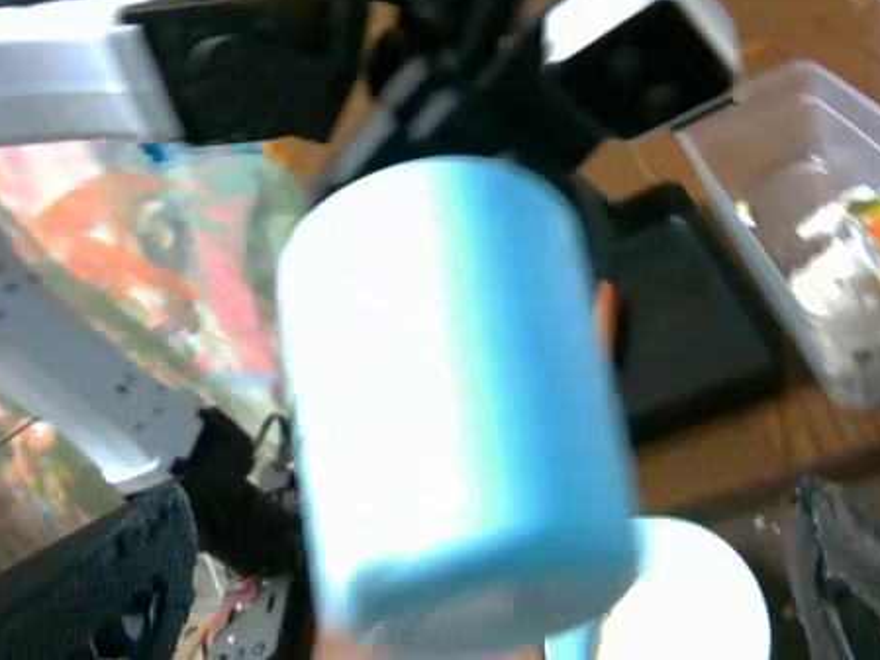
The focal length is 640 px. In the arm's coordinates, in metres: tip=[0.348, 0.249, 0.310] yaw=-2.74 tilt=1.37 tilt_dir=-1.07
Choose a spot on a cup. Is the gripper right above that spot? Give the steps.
Cup: at (465, 406)
Spot straight below the gripper: (495, 560)
Error right in the image: about 0.001 m
Error up in the image: about 0.022 m
Image right, in the arm's axes = (cos(yaw), sin(yaw)) = (cos(-2.74), sin(-2.74)) = (-0.920, -0.391)
Image up, in the arm's axes = (-sin(yaw), cos(yaw)) = (0.391, -0.920)
Move = error right * image right + error up * image up = 0.001 * (-0.920, -0.391) + 0.022 * (0.391, -0.920) = (0.008, -0.021) m
New position = tip + move = (0.348, 0.249) + (0.008, -0.021) = (0.356, 0.228) m
Distance to move = sqrt(0.008^2 + (-0.021)^2) = 0.022 m
Lined up (within 0.02 m)? 0.022 >= 0.02, so no
